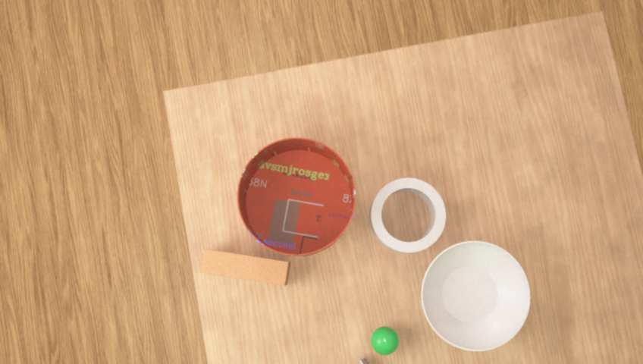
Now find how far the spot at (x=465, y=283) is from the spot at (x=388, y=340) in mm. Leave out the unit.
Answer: 142
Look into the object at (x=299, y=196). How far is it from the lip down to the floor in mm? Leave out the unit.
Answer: 93
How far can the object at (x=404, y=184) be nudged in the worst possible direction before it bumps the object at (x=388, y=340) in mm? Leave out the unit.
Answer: 106
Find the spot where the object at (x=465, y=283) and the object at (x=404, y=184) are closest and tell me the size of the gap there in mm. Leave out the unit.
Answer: 17
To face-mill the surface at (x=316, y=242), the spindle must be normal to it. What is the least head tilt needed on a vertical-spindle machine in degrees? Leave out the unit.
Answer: 0
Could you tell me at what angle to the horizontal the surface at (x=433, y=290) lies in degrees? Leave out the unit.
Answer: 40
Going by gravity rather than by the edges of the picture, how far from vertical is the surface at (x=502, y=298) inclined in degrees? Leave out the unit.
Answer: 55
